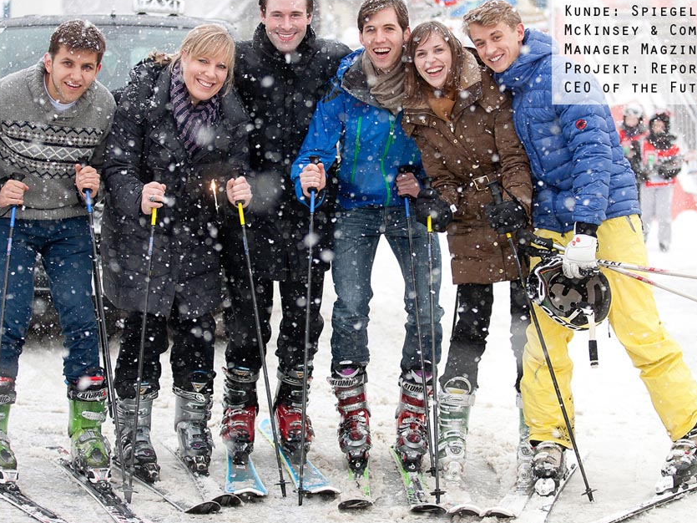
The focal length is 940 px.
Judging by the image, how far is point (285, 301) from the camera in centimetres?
448

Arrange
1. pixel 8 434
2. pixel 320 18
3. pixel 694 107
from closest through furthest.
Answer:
pixel 8 434, pixel 694 107, pixel 320 18

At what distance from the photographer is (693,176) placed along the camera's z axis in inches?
667

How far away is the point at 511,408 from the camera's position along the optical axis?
19.0 ft

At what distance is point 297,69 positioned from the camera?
4.37 m

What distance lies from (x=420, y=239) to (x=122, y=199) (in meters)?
1.39

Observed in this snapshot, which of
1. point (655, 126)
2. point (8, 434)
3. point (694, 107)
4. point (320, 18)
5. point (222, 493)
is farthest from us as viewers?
point (320, 18)

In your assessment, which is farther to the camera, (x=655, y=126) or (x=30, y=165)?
(x=655, y=126)

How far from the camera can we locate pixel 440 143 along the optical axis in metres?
4.26

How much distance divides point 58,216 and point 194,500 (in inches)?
54.9

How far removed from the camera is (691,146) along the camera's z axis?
1752 cm

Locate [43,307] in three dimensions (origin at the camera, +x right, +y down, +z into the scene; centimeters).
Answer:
(-207, 31, 638)

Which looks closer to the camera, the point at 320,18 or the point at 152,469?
the point at 152,469

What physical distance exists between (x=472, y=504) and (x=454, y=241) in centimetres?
119

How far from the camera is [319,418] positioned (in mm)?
5427

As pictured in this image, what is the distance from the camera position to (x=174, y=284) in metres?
4.19

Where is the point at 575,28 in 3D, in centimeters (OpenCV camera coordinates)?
(120, -123, 500)

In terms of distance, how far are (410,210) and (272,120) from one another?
77 cm

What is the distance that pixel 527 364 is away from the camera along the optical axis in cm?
430

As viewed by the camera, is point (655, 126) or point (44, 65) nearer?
point (44, 65)

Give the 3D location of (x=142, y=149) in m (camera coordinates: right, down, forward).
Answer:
(-0.93, -0.50, 4.25)

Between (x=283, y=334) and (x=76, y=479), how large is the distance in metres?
1.14

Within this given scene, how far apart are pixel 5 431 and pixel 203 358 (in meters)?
0.92
